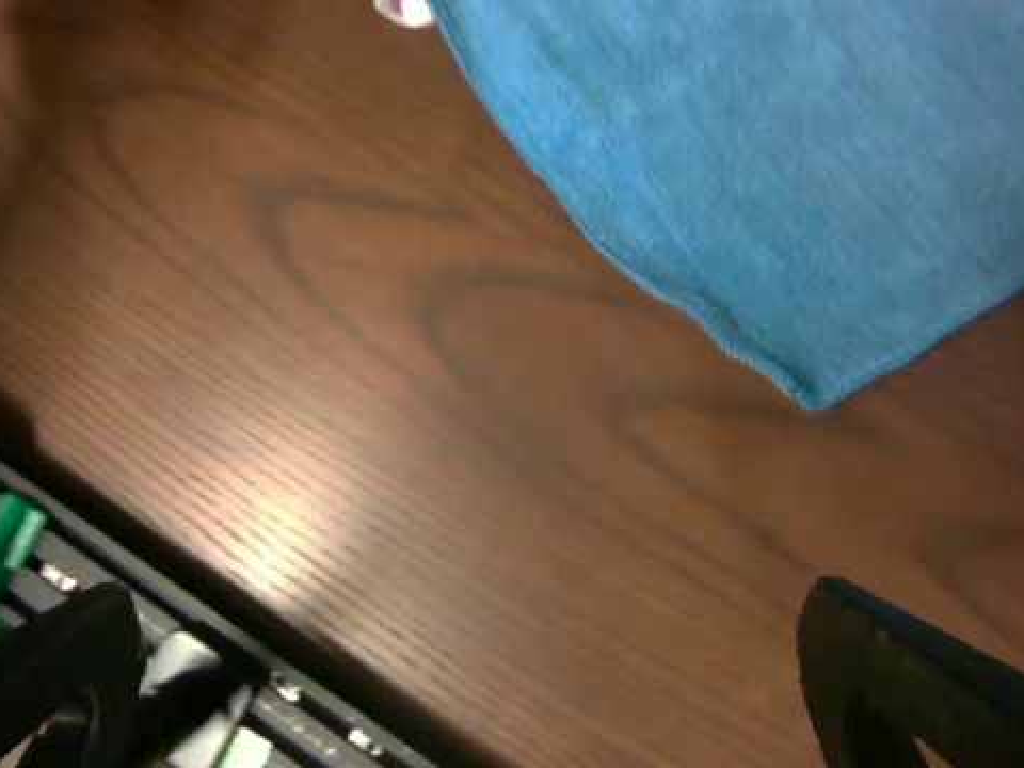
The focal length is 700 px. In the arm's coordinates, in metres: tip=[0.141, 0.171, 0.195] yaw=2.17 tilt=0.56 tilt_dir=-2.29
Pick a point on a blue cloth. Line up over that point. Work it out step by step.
Blue cloth: at (833, 163)
Spot straight below the gripper: (535, 517)
Gap right in the image ≈ 0.126 m
Gap up in the image ≈ 0.150 m
Image right, in the arm's axes = (cos(yaw), sin(yaw)) = (cos(2.17), sin(2.17)) = (-0.564, 0.826)
Image up, in the arm's axes = (-sin(yaw), cos(yaw)) = (-0.826, -0.564)
Move = gap right * image right + gap up * image up = 0.126 * (-0.564, 0.826) + 0.150 * (-0.826, -0.564) = (-0.195, 0.019) m
New position = tip + move = (0.141, 0.171) + (-0.195, 0.019) = (-0.054, 0.190) m
Length of the move = sqrt((-0.195)^2 + 0.019^2) = 0.196 m
Already lined up (within 0.02 m)? 0.196 >= 0.02, so no
